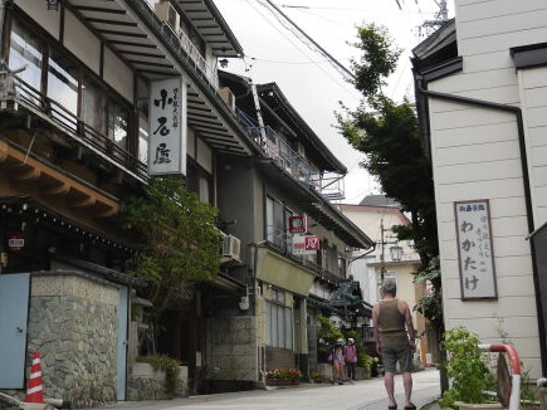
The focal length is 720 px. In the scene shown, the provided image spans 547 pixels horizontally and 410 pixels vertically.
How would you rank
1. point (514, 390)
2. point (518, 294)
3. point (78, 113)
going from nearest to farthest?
point (514, 390), point (518, 294), point (78, 113)

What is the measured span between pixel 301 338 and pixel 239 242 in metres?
7.71

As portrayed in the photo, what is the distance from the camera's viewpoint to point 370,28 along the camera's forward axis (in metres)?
16.6

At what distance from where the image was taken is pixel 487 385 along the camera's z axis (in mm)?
8895

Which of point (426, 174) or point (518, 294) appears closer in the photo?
point (518, 294)

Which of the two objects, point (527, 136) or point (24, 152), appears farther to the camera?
point (24, 152)

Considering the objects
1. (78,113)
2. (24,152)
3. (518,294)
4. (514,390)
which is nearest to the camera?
(514,390)

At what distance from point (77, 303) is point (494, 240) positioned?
712 centimetres

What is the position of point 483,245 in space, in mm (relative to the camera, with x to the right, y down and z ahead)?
(3039, 590, 10664)

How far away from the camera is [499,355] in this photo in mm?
8221

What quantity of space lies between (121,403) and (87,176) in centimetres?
532

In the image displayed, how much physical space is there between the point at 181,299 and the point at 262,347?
14.2 ft

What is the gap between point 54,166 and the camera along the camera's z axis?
14.3 m

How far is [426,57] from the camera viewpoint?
13.6 meters

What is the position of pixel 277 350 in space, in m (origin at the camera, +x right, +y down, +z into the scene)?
(0.13, 5.29, 26.39)

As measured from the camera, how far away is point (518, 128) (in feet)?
36.4

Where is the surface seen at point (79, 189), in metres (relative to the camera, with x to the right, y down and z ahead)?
(-4.14, -0.33, 15.14)

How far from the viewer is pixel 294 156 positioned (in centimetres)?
3095

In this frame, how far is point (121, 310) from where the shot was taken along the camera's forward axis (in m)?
15.2

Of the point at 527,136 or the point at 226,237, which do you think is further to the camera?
the point at 226,237

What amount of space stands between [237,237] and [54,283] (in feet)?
41.0

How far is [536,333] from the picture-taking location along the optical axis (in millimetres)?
10253

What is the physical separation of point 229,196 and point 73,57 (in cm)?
1027
